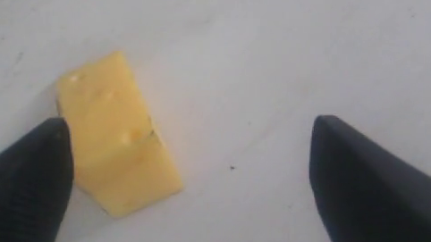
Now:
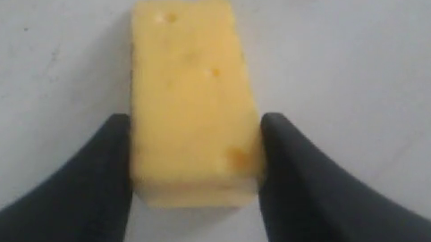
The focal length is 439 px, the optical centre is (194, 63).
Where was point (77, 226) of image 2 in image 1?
on the gripper
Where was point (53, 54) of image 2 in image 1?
[19, 55]
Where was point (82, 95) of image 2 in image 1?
[36, 84]
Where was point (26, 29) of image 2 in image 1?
[3, 38]
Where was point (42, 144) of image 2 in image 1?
[2, 117]
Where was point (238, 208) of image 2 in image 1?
moved
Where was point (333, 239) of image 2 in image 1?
on the gripper
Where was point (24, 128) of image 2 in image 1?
out of view
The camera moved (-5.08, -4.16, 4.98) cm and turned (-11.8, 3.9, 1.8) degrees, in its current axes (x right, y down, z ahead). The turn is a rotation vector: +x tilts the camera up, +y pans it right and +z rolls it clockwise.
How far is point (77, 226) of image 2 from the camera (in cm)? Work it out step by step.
Same point in image 1: it moves with the camera, so can't triangulate
Depth by eye ≈ 7.2 cm
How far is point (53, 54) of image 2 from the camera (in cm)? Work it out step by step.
Same point in image 1: (19, 55)
Lens distortion: small
With the camera's turn undone = (19, 55) rotated by (11.8, -3.9, -1.8) degrees = (-23, -32)
Parallax in y = -32 - 54 = -86 px
Pixels from centre = -32 - 63 = -95 px
Depth = (focal length × move down - pixels from centre × move ahead) / parallax = (439 × (-4.16) - (-95) × 4.98) / (-86) = (-1826.24 - (-473.1)) / (-86) = -1353.14 / (-86) = 15.7 cm
